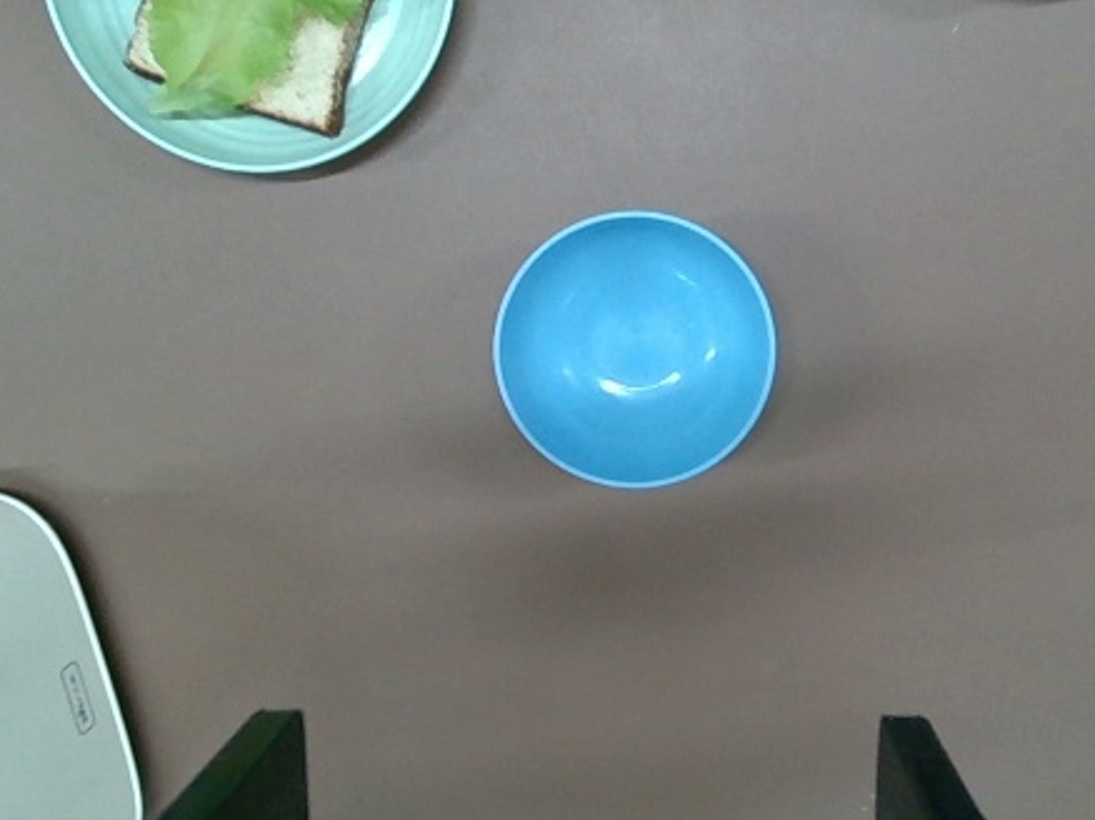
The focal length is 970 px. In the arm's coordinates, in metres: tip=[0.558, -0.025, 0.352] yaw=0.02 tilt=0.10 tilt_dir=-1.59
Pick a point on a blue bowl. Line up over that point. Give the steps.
Blue bowl: at (636, 341)
Going straight down, the gripper lands at: (640, 366)
Gap right in the image ≈ -0.002 m
Gap up in the image ≈ 0.013 m
Image right, in the arm's axes = (cos(yaw), sin(yaw)) = (cos(0.02), sin(0.02)) = (1.000, 0.020)
Image up, in the arm's axes = (-sin(yaw), cos(yaw)) = (-0.020, 1.000)
Move = gap right × image right + gap up × image up = -0.002 × (1.000, 0.020) + 0.013 × (-0.020, 1.000) = (-0.002, 0.013) m
Goal = tip + move = (0.558, -0.025) + (-0.002, 0.013) = (0.556, -0.012) m
Length of the move = √((-0.002)² + 0.013²) = 0.013 m
Lined up before moving (within 0.02 m)? 0.013 < 0.02, so yes
